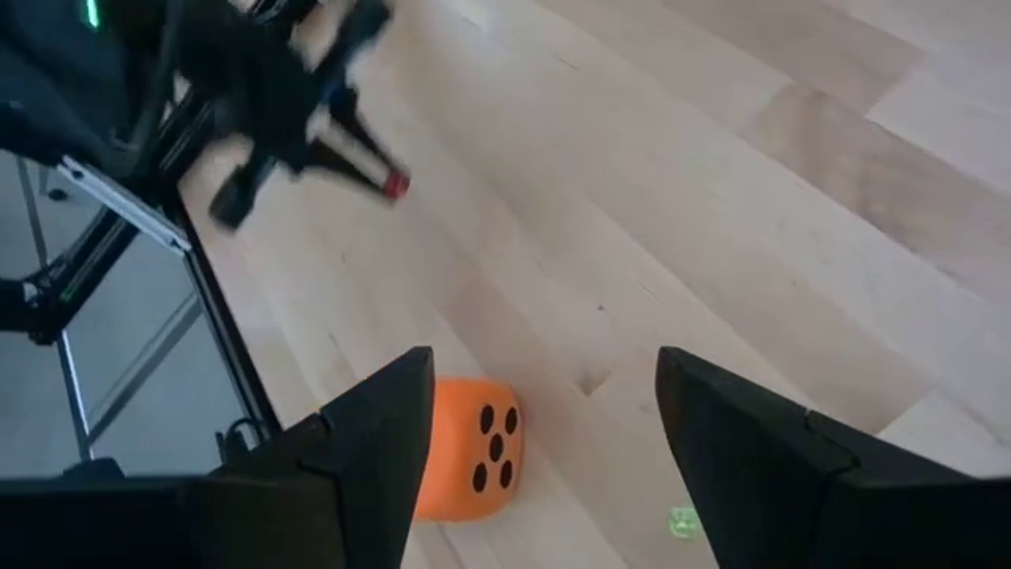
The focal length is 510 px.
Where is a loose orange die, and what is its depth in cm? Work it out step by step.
Position in the image: (469, 451)
Endpoints: (463, 521), (486, 377)
Span in pixels = sqrt((486 - 463)^2 + (521 - 377)^2) = 146 px
Actual span: about 8.1 cm
Depth = focal length * actual span / span in pixels = 510 * 8.1 / 146 = 28.3 cm
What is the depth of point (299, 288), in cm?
48.5
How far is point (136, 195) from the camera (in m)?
0.599
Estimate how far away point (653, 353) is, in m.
0.320
